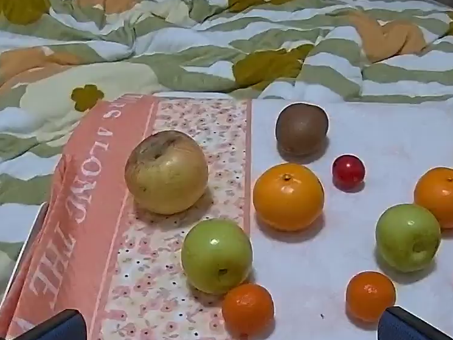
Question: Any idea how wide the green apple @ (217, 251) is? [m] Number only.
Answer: 0.05

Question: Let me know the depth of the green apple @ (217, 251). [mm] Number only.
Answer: 317

